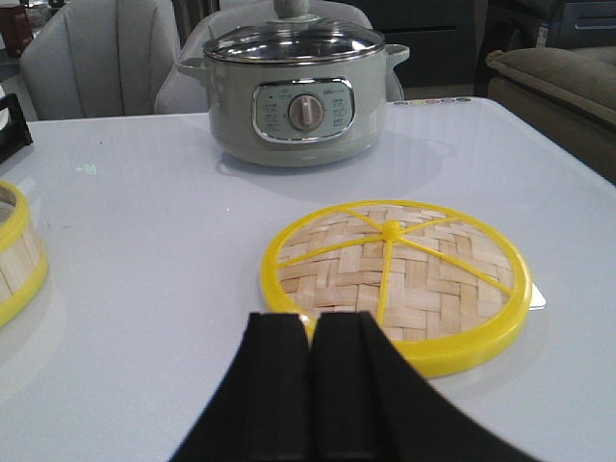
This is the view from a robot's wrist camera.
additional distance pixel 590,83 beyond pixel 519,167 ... 614 mm
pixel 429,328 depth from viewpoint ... 323 mm
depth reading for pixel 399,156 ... 646 mm
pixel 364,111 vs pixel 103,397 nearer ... pixel 103,397
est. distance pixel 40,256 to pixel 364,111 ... 388 mm
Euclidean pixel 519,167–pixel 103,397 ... 526 mm
